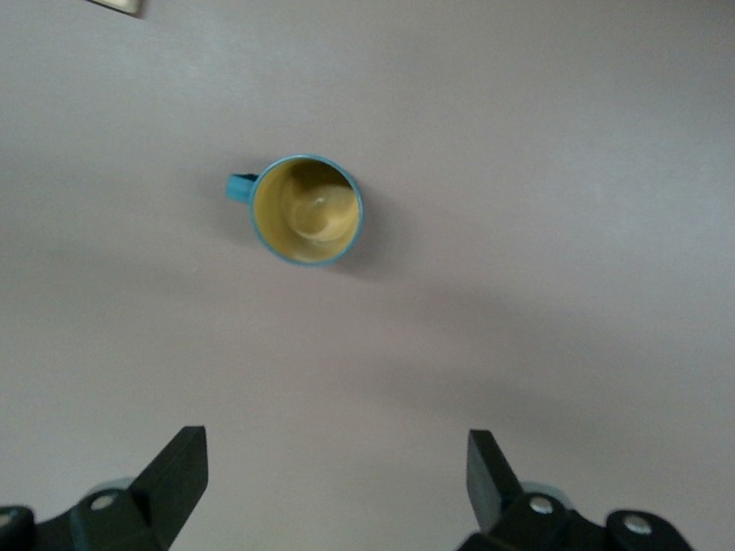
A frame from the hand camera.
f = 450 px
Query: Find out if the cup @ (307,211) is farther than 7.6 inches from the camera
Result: yes
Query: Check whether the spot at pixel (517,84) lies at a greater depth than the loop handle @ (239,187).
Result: yes
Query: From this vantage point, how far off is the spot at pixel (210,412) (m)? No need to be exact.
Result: The depth is 0.47 metres.
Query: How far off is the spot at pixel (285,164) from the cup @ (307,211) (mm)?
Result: ~74 millimetres
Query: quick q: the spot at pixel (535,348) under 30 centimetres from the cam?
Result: no
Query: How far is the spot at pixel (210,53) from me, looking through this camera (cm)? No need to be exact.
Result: The camera is 39 centimetres from the spot at pixel (210,53).
